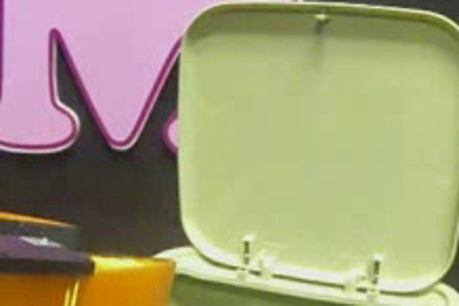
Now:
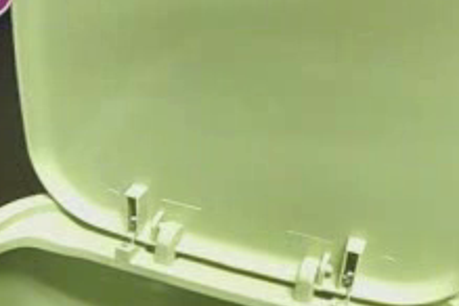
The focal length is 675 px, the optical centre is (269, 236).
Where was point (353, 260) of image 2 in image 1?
[377, 267]
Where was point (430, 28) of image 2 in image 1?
[404, 129]
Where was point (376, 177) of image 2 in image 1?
[385, 213]
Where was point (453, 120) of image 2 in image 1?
[421, 176]
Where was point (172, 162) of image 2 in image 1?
[271, 218]
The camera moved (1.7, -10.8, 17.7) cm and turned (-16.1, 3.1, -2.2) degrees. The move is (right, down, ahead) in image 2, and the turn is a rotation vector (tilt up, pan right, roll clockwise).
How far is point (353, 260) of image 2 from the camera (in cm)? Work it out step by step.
Match in image 1: (377, 267)
Lens distortion: small
Without the rotation = (377, 267) rotated by (16.1, -3.1, 2.2) degrees = (344, 78)
Disparity in y = 78 - 260 = -182 px
Pixels from centre = 78 - 236 = -158 px
Depth = (focal length × move down - pixels from centre × move ahead) / disparity = (675 × (-10.8) - (-158) × 17.7) / (-182) = (-7290 - (-2796.6)) / (-182) = -4493.4 / (-182) = 24.7 cm
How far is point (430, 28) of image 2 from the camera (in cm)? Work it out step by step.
Match in image 1: (404, 129)
Lens distortion: too large to triangulate
Depth by eye ≈ 19.1 cm
